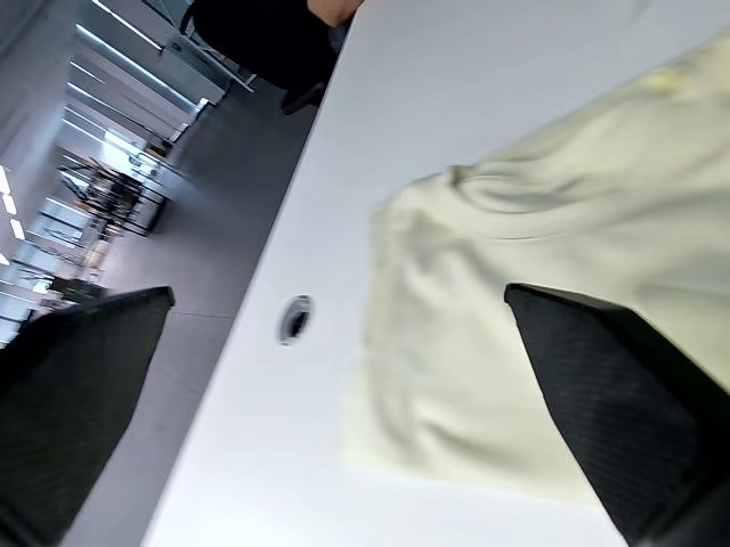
The shirt @ (570, 262) sits 20.2 cm from the camera.
Seen from the camera, the spot at pixel (322, 337) lies at a depth of 35.9 cm.
The depth at the spot at pixel (710, 362) is 14.1 cm.
The distance of the spot at pixel (389, 402) from the shirt @ (570, 262) is about 15.4 cm.
As for the spot at pixel (357, 324) and the spot at pixel (583, 349), the farther away is the spot at pixel (357, 324).
